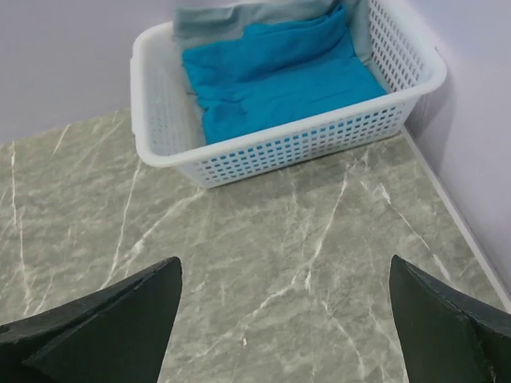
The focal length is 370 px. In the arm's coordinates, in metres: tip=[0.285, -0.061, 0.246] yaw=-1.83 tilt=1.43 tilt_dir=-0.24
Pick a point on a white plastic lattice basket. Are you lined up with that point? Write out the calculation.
White plastic lattice basket: at (270, 159)
Spot straight below the gripper: (328, 372)
Error right in the image ~ -0.057 m
Error up in the image ~ 0.236 m
Image right, in the arm's axes = (cos(yaw), sin(yaw)) = (cos(-1.83), sin(-1.83)) = (-0.256, -0.967)
Image up, in the arm's axes = (-sin(yaw), cos(yaw)) = (0.967, -0.256)
Move = error right * image right + error up * image up = -0.057 * (-0.256, -0.967) + 0.236 * (0.967, -0.256) = (0.243, -0.005) m
Goal = tip + move = (0.285, -0.061) + (0.243, -0.005) = (0.528, -0.066) m
Distance to move = sqrt(0.243**2 + (-0.005)**2) = 0.243 m
Lined up (within 0.02 m)? 0.243 >= 0.02, so no
